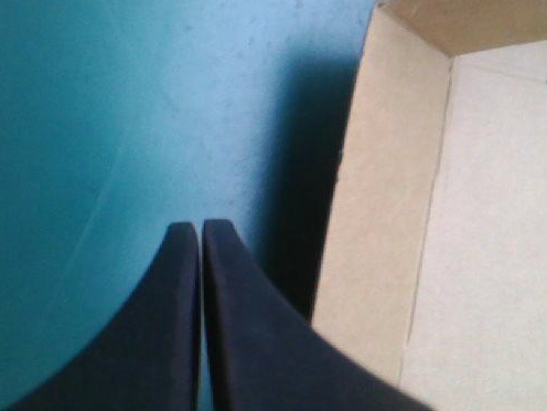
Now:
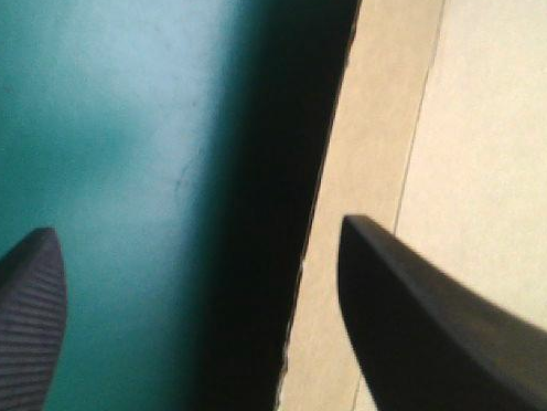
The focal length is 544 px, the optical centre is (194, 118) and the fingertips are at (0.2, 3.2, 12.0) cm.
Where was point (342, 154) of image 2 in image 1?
[341, 250]
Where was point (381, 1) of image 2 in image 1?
[368, 129]
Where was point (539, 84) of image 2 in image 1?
[538, 190]
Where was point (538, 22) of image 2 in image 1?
[538, 134]
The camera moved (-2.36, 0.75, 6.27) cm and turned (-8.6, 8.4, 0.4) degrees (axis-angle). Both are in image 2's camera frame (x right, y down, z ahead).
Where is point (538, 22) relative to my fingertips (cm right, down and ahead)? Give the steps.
In image 1: (538, 134)
Lens distortion: small
Without the rotation = (538, 134) rotated by (8.6, -8.4, -0.4) degrees = (437, 52)
Shift in x = 437 - 538 = -101 px
Pixels from centre = 437 - 194 = 243 px
Depth = (focal length * move right - pixels from centre * move ahead) / shift = (544 * (-2.36) - 243 * 6.27) / (-101) = (-1283.84 - 1523.61) / (-101) = -2807.45 / (-101) = 27.8 cm
Right of the camera: about 17.4 cm
Down from the camera: about -4.8 cm
From the fingertips = (right, down, depth) - fingertips = (17.4, -4.8, 27.8) - (0.2, 3.2, 12.0) = (17.2, -8.0, 15.8) cm
Between the fingers? no
